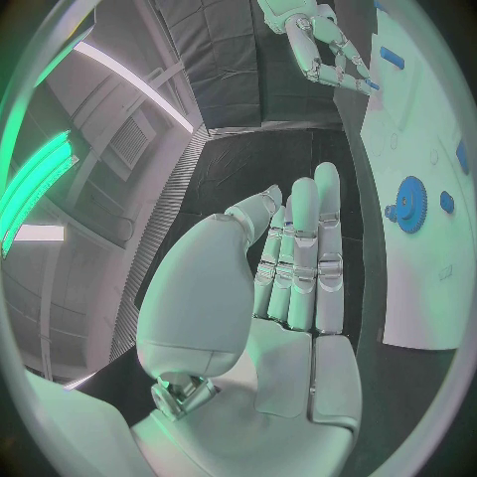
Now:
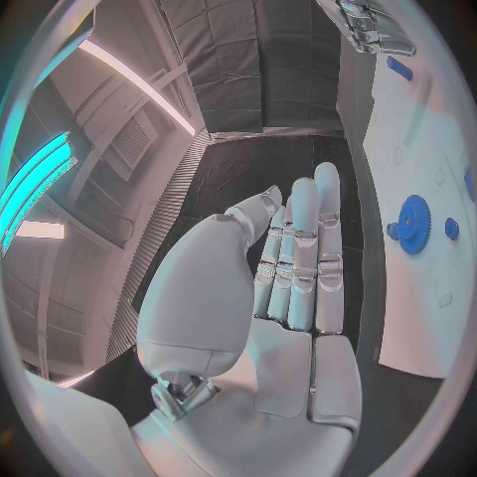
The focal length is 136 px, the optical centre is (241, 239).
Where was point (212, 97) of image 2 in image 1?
[209, 94]
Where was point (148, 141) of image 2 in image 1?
[146, 140]
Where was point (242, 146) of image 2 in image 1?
[241, 141]
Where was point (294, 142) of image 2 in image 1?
[293, 136]
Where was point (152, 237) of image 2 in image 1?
[153, 235]
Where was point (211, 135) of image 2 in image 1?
[209, 131]
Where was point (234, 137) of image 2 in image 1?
[232, 133]
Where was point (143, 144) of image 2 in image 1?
[141, 143]
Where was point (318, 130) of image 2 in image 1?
[316, 123]
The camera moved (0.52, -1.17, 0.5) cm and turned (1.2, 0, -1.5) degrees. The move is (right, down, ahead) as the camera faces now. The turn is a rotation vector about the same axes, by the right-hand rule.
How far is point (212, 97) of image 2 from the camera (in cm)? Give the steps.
Same point in image 1: (209, 94)
Lens distortion: too large to triangulate
Depth by eye ≈ 94.0 cm
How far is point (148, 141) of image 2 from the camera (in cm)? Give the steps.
Same point in image 1: (146, 140)
Lens distortion: too large to triangulate
Depth by eye ≈ 149.1 cm
